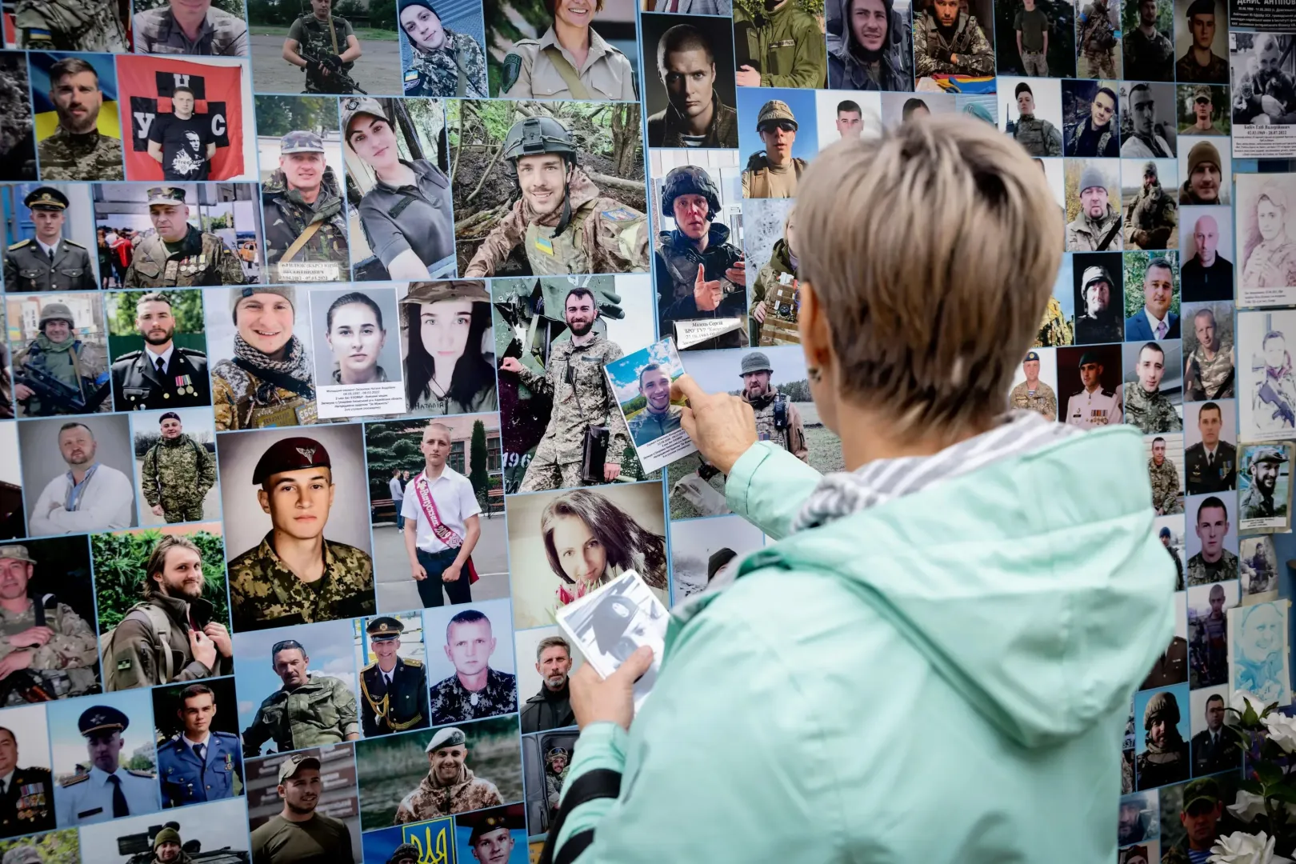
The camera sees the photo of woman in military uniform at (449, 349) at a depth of 130 centimetres.
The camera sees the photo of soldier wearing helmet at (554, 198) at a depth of 133 centimetres.
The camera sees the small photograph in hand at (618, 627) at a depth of 131 centimetres.
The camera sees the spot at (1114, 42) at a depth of 154 centimetres.
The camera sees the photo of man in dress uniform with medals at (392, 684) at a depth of 129 centimetres.
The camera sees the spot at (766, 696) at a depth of 73 centimetres.
